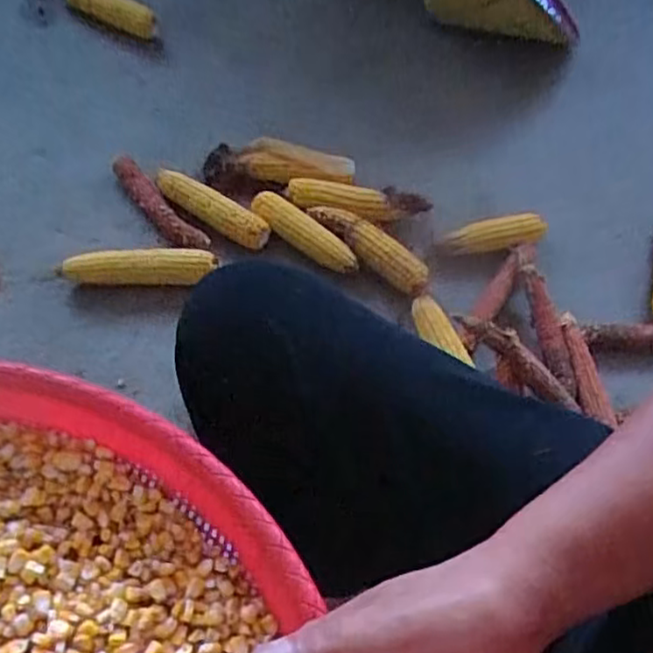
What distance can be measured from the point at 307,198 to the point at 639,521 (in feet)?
2.58

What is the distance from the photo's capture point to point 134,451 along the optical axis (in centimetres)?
39.8

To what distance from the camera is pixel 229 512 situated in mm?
365

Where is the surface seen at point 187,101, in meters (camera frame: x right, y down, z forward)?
(-0.247, -0.400, 1.215)

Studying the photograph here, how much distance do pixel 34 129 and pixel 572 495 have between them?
105.4 centimetres

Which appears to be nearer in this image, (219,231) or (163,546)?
(163,546)

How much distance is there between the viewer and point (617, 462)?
0.32 metres

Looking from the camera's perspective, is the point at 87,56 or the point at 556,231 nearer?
the point at 556,231

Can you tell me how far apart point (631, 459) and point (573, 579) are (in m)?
0.06

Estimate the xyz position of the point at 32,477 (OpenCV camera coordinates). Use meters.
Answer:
(-0.171, 0.088, 0.398)

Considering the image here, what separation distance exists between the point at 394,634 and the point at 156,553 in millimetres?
171

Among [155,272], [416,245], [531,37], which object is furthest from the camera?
[531,37]

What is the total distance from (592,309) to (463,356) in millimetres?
340

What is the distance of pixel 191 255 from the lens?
3.037ft

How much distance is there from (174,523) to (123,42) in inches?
42.83

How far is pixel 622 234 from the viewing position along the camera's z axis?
1.08 m

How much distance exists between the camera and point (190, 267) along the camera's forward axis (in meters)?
0.93

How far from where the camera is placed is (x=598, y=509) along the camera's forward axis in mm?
311

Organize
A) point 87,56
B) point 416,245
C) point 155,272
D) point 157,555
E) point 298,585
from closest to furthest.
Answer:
point 298,585 < point 157,555 < point 155,272 < point 416,245 < point 87,56

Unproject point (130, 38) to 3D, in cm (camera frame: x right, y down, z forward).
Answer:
(-35.4, -52.2, 123.4)

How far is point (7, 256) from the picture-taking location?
3.224 feet

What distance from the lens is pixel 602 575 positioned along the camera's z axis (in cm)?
30.6
